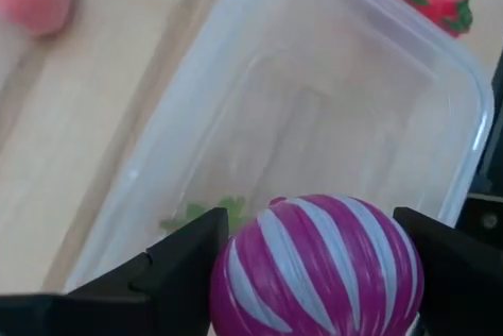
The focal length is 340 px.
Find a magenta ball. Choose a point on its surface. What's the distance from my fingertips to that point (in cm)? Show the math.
Where the fingertips would meet: pixel (314, 226), depth ≈ 11.0 cm
Magenta ball: pixel (316, 291), depth ≈ 6.8 cm
Ahead = object depth - fingertip depth = 6.8 - 11.0 = -4.2 cm
Right of the fingertips ≈ -0.3 cm
Down from the fingertips ≈ 0.6 cm
Straight-line distance = √(ahead² + right² + down²) = √((-4.2)² + (-0.3)² + 0.6²) = 4.3 cm
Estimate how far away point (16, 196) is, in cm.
14.5
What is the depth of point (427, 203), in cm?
20.1
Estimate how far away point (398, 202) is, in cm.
19.5
